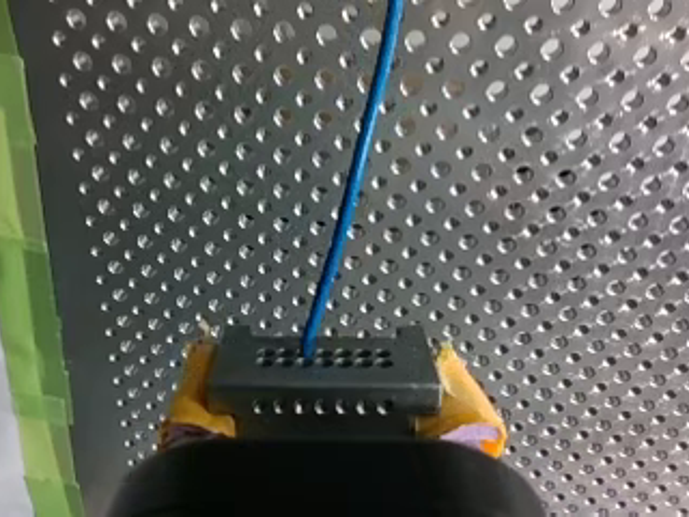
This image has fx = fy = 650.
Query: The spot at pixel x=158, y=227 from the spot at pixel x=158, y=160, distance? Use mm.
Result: I get 42 millimeters.
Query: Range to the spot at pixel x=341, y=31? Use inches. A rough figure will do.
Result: 12 inches or so.
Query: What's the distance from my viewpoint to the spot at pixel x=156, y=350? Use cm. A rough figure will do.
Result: The camera is 41 centimeters from the spot at pixel x=156, y=350.
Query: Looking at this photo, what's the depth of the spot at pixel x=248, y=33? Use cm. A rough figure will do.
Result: Maybe 30 centimeters.
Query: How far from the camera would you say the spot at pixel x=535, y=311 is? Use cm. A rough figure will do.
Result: Close to 37 centimeters.
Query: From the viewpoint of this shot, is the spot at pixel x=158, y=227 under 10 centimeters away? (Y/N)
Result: N.
